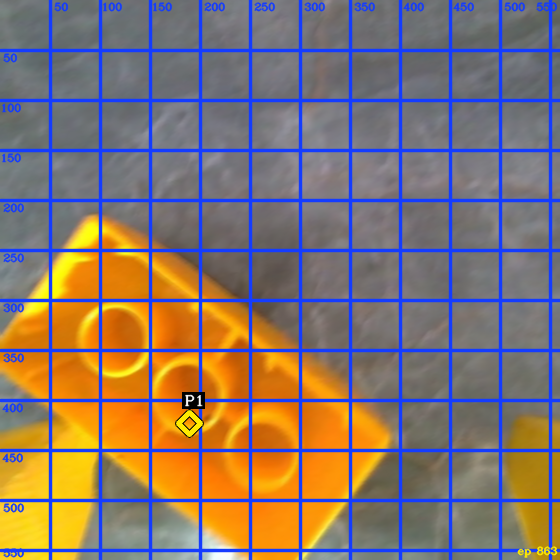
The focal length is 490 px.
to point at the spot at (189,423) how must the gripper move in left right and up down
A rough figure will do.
left by 2 cm; up by 1 cm
